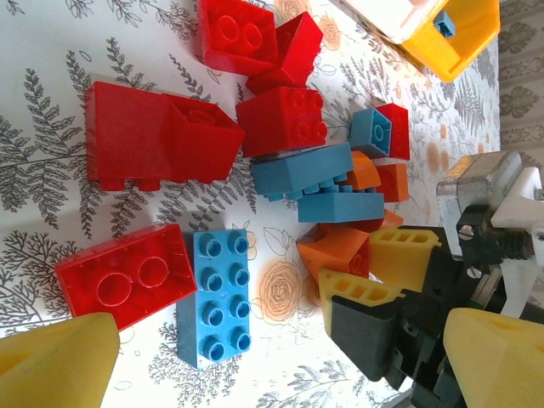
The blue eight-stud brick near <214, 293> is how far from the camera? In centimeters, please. It's about 15.8 centimeters away.
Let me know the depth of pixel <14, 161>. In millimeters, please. It's 122 millimeters away.
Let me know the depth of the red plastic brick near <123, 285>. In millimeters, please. It's roughly 128 millimeters from the lens.
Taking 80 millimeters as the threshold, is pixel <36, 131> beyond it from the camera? Yes.
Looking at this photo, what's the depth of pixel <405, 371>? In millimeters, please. 173 millimeters, roughly.
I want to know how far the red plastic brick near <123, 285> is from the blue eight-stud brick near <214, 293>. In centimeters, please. It comes to 4.4 centimeters.
